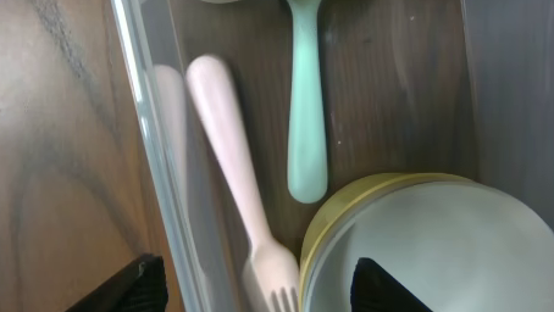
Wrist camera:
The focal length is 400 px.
Q1. State how much farther from the camera pixel (x=336, y=283) is than pixel (x=413, y=310). Report lengths in cm.
A1. approximately 10.6cm

Q2. State how much farther from the camera pixel (x=208, y=282) is than pixel (x=88, y=297). Report lengths in cm.
A2. approximately 15.9cm

Q3. What distance separates pixel (x=92, y=71) from the camera (cm)?
A3. approximately 19.9cm

Q4. In this picture, how far from the camera is pixel (x=139, y=224) (cm)?
A4. approximately 21.8cm

Q5. Let me know the depth of pixel (x=441, y=278). Report lengths in cm.
A5. approximately 19.1cm

